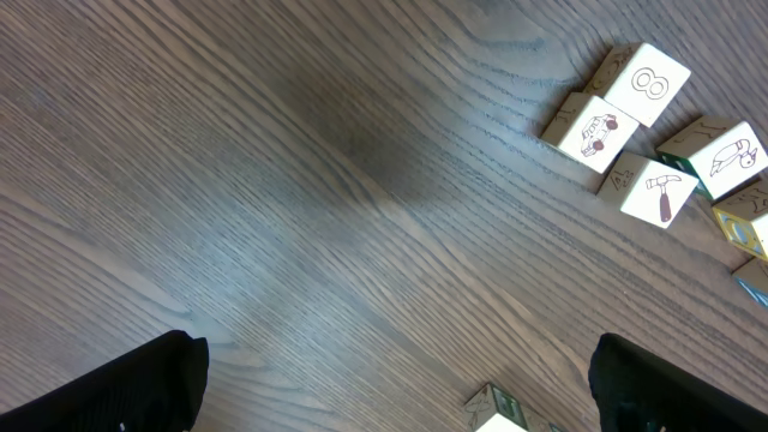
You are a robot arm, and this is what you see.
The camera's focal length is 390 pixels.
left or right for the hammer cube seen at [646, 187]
right
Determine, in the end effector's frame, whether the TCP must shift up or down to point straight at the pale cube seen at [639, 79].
up
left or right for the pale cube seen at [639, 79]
right
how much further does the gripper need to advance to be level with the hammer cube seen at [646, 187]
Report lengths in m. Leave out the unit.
0.123
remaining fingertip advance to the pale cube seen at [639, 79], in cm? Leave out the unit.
12.9
